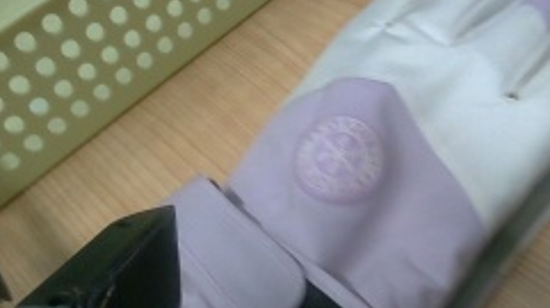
If the image were rotated 180 degrees, which side would the glove be on, right or left?
a: right
b: left
b
If the round embroidered emblem were pushed toward the left edge of the photo, would it get horizontally farther from the glove?
a: no
b: yes
b
